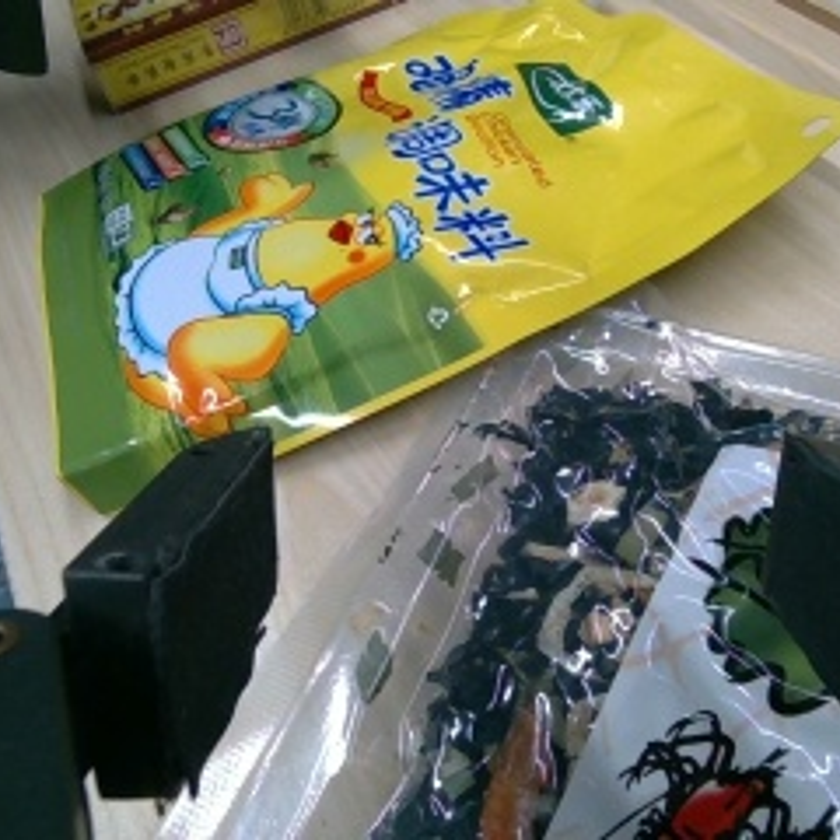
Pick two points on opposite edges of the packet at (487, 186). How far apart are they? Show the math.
True size ≈ 20.2 cm
Edges: (54, 355), (768, 78)
Size in pixels = √((768 - 54)² + (355 - 78)²) = 766 px
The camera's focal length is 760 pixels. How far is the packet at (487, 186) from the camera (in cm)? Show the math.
Distance from the camera = focal length × true size / size in pixels = 760 × 20.2 / 766 = 20.0 cm
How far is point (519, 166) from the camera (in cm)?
20.1
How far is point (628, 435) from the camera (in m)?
0.155
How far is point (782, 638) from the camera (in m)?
0.125
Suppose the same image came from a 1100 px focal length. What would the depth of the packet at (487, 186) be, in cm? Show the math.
Distance from the camera = focal length × true size / size in pixels = 1100 × 20.2 / 766 = 29.0 cm
